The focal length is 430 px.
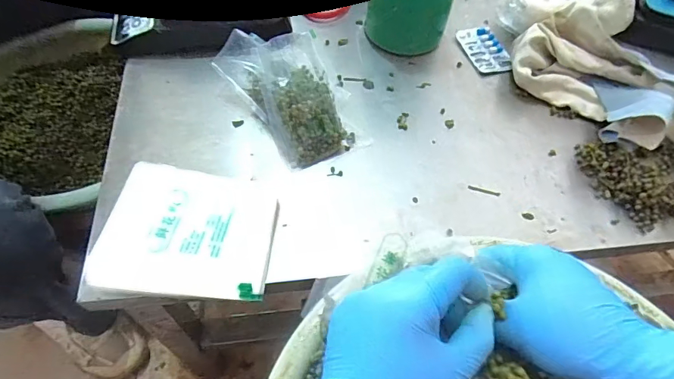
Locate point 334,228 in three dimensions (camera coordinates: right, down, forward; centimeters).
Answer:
(-0.3, 3.7, 41.3)

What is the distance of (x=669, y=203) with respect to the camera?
0.423 meters

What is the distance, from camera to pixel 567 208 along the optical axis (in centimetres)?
43.7

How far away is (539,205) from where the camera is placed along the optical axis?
0.437 meters

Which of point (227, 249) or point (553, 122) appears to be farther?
point (553, 122)

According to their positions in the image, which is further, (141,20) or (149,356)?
(149,356)

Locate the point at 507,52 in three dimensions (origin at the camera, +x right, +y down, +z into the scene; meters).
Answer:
(0.224, -0.180, 0.570)

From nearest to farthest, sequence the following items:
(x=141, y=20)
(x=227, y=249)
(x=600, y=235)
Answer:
(x=227, y=249) < (x=600, y=235) < (x=141, y=20)

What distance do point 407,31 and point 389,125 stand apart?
133 millimetres

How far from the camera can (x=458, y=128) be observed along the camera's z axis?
0.496m

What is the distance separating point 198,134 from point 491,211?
0.318m

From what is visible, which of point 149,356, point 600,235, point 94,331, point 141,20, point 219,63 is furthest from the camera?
point 149,356

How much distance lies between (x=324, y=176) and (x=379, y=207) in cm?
6.7

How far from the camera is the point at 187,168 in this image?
434 mm

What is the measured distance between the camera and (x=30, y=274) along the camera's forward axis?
0.473 m

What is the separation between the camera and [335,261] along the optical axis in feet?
1.281

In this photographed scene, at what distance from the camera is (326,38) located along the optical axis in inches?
22.52

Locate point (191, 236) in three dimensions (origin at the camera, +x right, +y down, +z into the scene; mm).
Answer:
(-129, 41, 383)

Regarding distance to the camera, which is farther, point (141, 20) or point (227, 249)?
point (141, 20)

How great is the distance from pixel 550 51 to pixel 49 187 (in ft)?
2.215

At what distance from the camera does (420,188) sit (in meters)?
0.443

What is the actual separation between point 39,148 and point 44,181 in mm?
55

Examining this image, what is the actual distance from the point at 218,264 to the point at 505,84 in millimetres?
409
